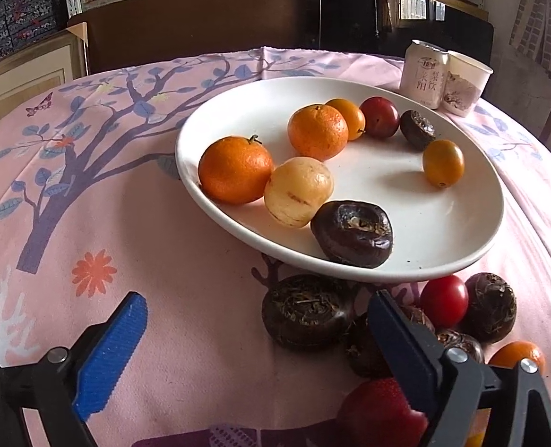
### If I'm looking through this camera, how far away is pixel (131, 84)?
Roughly 35.5 cm from the viewpoint.

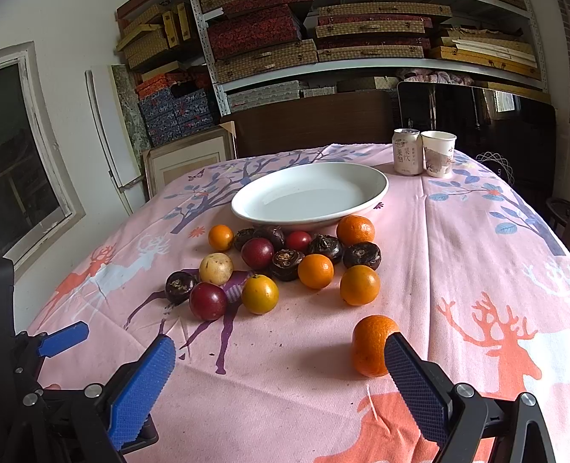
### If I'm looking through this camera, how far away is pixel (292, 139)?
Roughly 130.6 cm from the viewpoint.

